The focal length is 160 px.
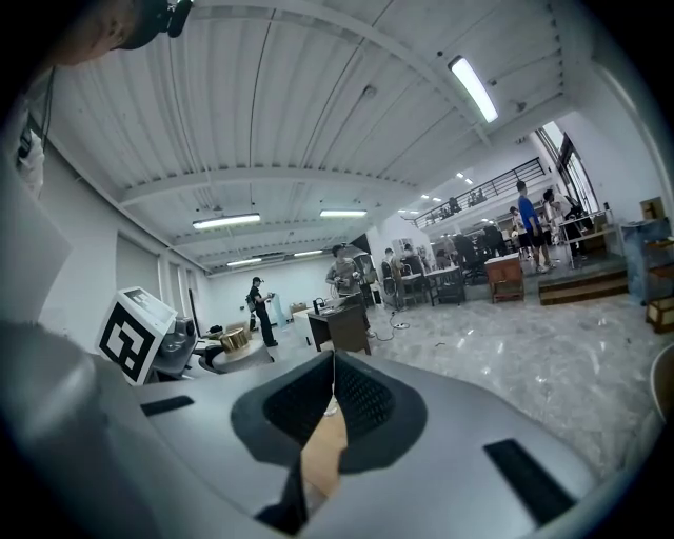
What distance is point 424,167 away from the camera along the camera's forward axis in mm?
2561

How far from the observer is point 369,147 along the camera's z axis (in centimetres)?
191.5

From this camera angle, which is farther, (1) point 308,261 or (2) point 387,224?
(1) point 308,261

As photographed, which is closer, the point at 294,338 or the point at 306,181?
the point at 306,181

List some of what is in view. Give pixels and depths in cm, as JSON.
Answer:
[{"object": "gold lid", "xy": [234, 338], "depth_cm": 14.6}]

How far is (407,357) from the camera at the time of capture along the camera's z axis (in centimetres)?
163.9

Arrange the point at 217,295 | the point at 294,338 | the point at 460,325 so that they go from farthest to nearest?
the point at 217,295 → the point at 294,338 → the point at 460,325

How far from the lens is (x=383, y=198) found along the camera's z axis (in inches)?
141.18

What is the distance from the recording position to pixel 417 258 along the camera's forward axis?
13.118ft

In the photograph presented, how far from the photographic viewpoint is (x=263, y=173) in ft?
5.884

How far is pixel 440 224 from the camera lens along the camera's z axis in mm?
4276

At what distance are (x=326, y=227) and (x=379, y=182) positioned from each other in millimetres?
2058

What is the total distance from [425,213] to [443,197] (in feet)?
2.467

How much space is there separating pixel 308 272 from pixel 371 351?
3.502 metres

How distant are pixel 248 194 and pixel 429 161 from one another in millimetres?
3255

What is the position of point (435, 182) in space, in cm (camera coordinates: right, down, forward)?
(213.5, -194.9, 284.3)

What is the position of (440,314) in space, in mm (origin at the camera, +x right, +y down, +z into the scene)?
(1914, 757, 2575)

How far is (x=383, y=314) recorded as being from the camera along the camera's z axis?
3.783 metres
